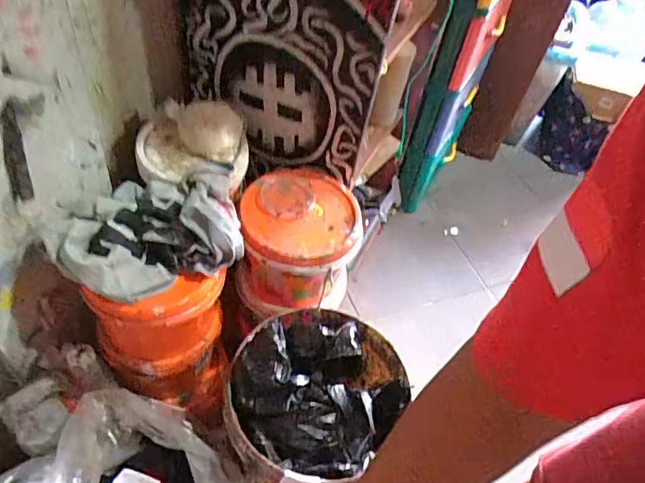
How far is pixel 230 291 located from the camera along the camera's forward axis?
994 millimetres

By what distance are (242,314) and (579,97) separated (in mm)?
1464

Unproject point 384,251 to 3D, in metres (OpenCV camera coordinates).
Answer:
(0.194, 0.031, 1.618)

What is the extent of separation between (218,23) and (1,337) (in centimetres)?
64.1

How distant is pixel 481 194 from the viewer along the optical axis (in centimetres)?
177.2

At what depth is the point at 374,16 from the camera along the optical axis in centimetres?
77.4

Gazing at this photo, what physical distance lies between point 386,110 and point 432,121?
0.22 metres

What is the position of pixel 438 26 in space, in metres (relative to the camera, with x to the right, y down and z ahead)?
(0.257, -0.480, 1.150)

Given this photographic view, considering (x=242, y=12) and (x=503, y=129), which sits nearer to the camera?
(x=242, y=12)

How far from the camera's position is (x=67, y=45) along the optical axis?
685 millimetres

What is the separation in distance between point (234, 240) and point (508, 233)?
119.6 centimetres

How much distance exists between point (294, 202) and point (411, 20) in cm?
47.1

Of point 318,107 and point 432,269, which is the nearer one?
point 318,107

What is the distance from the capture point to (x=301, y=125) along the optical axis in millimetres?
956

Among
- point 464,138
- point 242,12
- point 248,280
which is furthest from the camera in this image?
point 464,138

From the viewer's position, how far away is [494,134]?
1785mm

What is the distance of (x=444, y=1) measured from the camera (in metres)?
1.09

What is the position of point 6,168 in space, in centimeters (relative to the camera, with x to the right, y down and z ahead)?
(-42.2, -9.8, 66.1)

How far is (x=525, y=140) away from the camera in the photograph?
6.075ft

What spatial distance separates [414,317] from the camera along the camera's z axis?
4.670 ft

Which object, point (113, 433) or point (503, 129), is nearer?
point (113, 433)

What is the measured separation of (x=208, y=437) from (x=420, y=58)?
0.97 meters

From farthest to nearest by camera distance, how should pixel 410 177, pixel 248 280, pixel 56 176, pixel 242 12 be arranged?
pixel 410 177 > pixel 248 280 > pixel 242 12 > pixel 56 176
